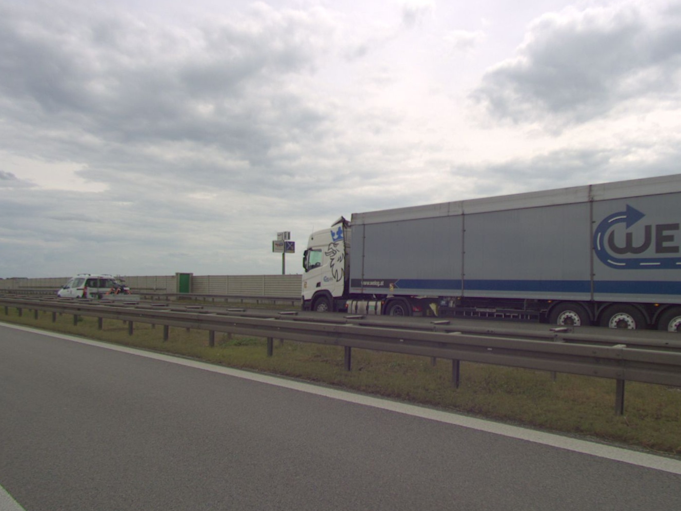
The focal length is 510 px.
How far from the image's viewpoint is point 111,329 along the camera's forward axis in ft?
50.1

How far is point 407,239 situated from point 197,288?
32.8 meters

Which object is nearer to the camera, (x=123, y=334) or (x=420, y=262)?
(x=123, y=334)

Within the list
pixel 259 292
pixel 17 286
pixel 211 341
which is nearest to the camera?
pixel 211 341

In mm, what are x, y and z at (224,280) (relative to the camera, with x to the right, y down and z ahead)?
(-9218, 1954, 42189)

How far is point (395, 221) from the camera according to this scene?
17222mm

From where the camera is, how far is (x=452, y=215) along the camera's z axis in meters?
15.4

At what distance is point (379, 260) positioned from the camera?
1750 cm

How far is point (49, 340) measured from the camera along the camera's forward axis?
13062 millimetres

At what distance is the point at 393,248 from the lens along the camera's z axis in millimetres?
18546

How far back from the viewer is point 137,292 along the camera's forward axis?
2529cm

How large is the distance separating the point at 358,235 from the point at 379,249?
4.10ft

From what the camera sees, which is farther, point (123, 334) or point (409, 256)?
point (409, 256)

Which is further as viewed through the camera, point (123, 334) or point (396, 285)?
point (396, 285)

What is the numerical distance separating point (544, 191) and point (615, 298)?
3.31 m

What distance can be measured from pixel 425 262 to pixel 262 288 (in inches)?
943

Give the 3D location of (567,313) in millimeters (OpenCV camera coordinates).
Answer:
(7001, 1737, 15157)

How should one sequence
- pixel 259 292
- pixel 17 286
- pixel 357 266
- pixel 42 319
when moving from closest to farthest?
pixel 357 266, pixel 42 319, pixel 259 292, pixel 17 286

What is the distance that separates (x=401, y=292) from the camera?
55.0ft

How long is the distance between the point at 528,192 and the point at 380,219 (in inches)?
223

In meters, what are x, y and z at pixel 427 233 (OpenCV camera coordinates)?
(2.81, -0.68, 16.11)

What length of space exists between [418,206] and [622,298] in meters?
6.89

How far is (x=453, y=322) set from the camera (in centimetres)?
825
